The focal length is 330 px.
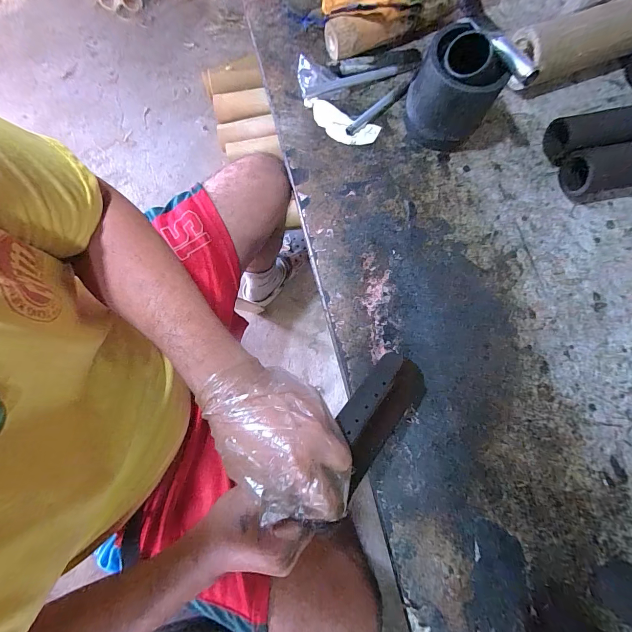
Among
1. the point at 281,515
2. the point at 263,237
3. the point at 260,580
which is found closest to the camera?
the point at 281,515

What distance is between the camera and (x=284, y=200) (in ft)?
1.770

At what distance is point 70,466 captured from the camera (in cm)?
23.3

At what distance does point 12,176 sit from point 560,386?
1.919 ft

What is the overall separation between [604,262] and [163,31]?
1.495m

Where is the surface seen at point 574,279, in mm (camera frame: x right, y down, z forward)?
(348, -50, 453)

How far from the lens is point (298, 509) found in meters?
0.245

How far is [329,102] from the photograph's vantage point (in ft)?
1.590

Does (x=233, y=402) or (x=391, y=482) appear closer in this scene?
(x=233, y=402)

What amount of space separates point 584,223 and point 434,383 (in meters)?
0.314

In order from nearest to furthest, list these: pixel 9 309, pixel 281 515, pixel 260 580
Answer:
pixel 9 309
pixel 281 515
pixel 260 580

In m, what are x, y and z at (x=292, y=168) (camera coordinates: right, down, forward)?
(-0.036, -0.217, 0.476)

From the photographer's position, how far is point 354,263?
452 mm

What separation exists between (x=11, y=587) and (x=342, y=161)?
1.716 feet

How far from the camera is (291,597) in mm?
363

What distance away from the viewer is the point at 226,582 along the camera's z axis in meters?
0.376

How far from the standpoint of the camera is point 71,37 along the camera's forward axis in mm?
1103

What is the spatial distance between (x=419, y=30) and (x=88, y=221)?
536mm

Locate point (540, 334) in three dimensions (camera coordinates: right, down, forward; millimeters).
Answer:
(293, 24, 439)

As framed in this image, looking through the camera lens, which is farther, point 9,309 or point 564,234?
point 564,234

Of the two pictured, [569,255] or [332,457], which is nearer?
[332,457]

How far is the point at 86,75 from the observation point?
1.096m

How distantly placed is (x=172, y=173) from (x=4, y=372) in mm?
1071
